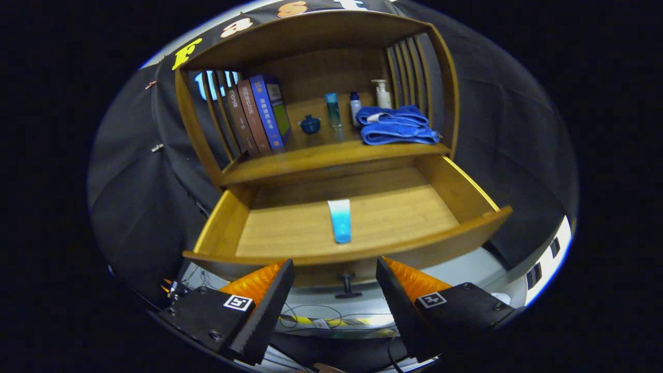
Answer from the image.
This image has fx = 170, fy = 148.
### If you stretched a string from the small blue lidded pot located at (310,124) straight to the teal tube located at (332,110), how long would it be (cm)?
That's roughly 8.7cm.

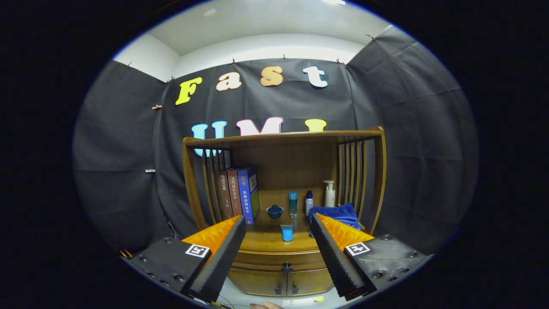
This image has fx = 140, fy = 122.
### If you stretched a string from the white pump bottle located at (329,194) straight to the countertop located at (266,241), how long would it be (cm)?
That's roughly 34.2cm.

